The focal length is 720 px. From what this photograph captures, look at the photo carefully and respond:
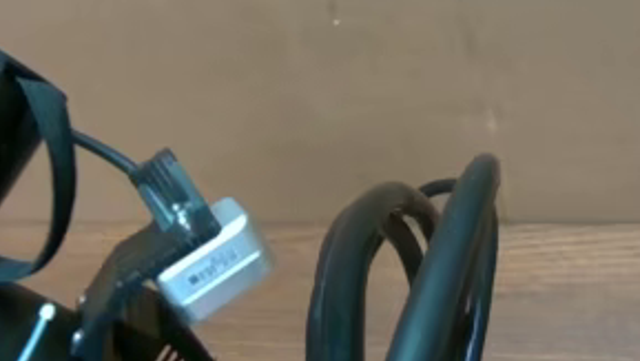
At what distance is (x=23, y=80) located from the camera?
247 mm

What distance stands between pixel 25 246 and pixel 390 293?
1.614ft

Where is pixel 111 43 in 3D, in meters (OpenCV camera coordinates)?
(-0.185, -0.122, 0.643)

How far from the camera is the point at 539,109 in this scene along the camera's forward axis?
54.9 cm

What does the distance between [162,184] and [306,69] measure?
328mm

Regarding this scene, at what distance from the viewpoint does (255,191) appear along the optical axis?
0.72 meters

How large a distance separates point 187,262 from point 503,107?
36.3 centimetres

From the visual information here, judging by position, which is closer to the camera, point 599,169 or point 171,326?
point 171,326

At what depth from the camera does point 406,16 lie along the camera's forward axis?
0.53 m

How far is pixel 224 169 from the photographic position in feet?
2.34

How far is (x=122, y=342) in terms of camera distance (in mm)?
286

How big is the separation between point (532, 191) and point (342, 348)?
556mm

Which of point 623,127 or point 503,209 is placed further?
point 503,209

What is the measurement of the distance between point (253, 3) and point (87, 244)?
1.299 feet

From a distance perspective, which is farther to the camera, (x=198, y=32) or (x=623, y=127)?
(x=198, y=32)

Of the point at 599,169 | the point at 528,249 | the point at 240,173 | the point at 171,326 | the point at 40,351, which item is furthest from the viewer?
the point at 240,173

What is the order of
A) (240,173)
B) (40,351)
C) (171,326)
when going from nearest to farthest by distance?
(40,351) < (171,326) < (240,173)

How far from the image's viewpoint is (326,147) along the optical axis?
65.0 cm

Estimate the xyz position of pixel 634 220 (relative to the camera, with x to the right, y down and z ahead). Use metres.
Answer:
(0.265, 0.033, 0.595)

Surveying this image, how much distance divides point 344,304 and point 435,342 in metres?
0.01

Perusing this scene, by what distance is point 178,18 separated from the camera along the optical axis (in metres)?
0.60

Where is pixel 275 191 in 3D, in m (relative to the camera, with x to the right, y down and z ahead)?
(-0.043, 0.011, 0.715)

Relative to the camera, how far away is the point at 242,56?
60.7 centimetres
